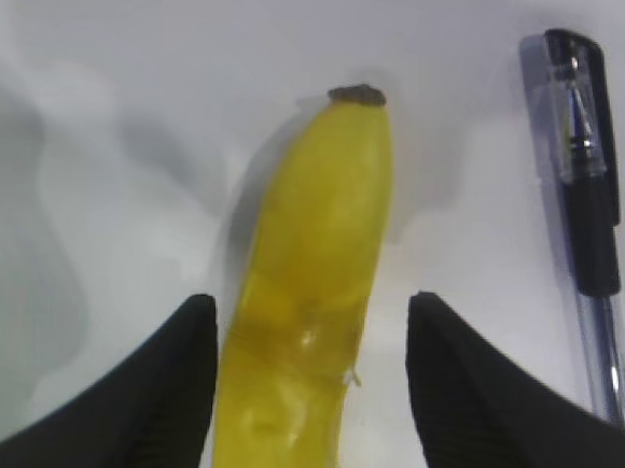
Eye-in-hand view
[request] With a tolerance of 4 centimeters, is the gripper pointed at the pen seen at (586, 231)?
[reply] No.
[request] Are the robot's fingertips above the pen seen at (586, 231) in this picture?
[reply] No.
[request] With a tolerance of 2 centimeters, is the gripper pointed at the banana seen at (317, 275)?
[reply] Yes.
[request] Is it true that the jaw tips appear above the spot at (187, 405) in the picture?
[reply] Yes.
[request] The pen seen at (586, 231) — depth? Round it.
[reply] 14 centimeters.
